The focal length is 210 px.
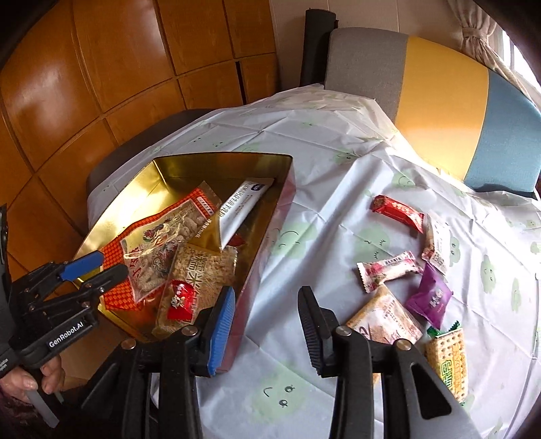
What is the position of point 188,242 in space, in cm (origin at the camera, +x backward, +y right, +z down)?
(-21.0, -8.2, 0.7)

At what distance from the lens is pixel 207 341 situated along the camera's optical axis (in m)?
0.071

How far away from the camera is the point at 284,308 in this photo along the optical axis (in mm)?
195

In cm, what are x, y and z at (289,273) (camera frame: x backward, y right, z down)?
(-22.1, 2.5, 4.0)

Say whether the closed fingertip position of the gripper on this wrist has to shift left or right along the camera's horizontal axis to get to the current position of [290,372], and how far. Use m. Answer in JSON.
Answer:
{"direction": "right", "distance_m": 0.021}

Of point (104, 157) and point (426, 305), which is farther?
point (104, 157)

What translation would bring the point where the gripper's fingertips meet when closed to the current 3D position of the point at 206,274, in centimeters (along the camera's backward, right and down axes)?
(-6.5, -5.8, 0.1)

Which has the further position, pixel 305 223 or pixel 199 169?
pixel 199 169

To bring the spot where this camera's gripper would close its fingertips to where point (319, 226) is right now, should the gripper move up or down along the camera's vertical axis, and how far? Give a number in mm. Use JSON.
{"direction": "up", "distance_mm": 48}

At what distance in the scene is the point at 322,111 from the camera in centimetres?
45.9

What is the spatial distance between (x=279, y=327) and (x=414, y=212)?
226 millimetres

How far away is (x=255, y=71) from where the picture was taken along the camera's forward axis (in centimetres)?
98.3

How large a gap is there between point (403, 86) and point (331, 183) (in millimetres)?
736

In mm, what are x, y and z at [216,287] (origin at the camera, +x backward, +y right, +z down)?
(-187, -46, 49)

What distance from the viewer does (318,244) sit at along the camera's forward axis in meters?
0.237

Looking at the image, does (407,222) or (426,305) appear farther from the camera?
(407,222)

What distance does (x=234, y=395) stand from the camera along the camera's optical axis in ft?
0.476

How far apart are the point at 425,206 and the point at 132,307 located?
424 mm

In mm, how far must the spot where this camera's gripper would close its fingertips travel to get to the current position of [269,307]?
78

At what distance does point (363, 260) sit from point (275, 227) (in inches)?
4.17

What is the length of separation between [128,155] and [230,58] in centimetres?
80.6

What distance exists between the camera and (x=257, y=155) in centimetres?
28.8

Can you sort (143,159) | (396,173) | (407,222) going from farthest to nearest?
(143,159)
(396,173)
(407,222)

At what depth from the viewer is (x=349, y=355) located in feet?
0.197

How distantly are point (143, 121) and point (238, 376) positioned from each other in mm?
998

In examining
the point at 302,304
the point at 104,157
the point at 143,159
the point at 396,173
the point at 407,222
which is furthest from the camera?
the point at 104,157

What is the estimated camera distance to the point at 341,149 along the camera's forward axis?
1.158 ft
